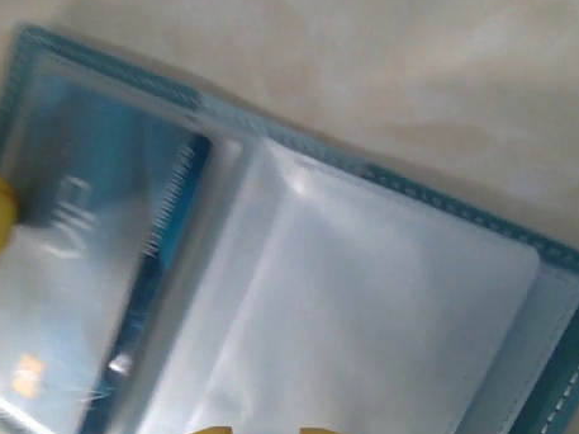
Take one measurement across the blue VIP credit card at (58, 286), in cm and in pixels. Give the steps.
True size ~ 9.0 cm
Opposite edges: (12, 414), (126, 99)
Size in the image = sqrt((126 - 12)**2 + (414 - 99)**2) = 335 px
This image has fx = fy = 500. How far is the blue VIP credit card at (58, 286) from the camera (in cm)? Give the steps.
Distance from the camera = focal length * true size / size in the image = 500 * 9.0 / 335 = 13.4 cm
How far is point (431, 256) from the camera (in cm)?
10.1
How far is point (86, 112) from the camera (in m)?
0.124
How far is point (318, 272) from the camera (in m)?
0.109
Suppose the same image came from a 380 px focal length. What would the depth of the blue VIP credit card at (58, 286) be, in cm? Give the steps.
Distance from the camera = focal length * true size / size in the image = 380 * 9.0 / 335 = 10.2 cm
